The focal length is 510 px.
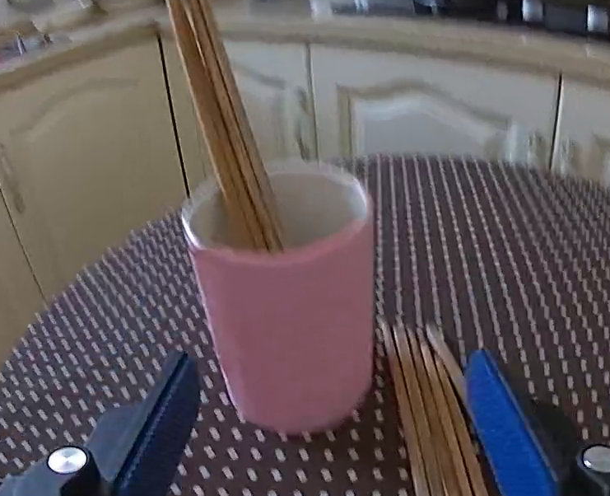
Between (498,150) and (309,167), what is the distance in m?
0.49

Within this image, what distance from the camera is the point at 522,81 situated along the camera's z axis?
569mm

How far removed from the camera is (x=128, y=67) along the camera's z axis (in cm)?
91.7

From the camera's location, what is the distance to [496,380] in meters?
0.10

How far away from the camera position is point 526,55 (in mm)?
544

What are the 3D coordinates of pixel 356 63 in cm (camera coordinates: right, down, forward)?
(7.4, -27.2, 71.2)

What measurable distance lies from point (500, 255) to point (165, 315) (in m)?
0.23

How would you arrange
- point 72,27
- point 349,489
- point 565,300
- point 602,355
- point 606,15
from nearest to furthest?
point 349,489
point 602,355
point 565,300
point 606,15
point 72,27

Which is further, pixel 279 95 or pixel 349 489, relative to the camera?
pixel 279 95

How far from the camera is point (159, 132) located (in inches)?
40.66

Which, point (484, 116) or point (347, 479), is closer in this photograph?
point (347, 479)

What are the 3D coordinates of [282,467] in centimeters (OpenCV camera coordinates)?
(-1.1, 10.1, 21.8)

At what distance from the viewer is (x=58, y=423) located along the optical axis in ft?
0.79

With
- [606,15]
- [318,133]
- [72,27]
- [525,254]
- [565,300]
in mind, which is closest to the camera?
[565,300]

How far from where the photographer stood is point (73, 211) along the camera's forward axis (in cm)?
91.8

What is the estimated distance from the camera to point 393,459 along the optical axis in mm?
216

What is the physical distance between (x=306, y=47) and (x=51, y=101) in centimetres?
46.9

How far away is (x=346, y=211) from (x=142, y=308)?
0.548ft

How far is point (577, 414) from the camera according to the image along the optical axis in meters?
0.22

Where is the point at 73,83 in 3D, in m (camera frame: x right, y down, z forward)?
(-0.431, -0.298, 0.834)

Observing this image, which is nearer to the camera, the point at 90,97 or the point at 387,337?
the point at 387,337

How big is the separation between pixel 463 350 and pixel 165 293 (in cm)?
19.4

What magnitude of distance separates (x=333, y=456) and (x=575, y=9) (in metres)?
0.68
